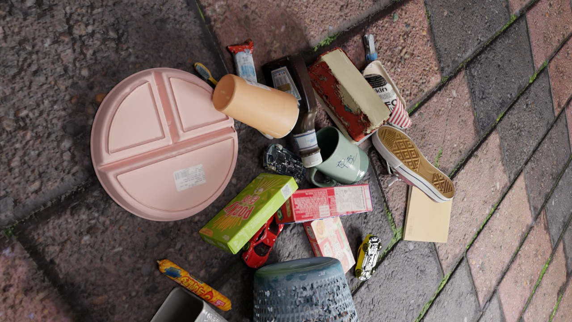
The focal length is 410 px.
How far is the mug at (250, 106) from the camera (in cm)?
64.7
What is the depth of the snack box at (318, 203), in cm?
76.3
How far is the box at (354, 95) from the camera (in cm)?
75.8
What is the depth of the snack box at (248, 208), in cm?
66.4
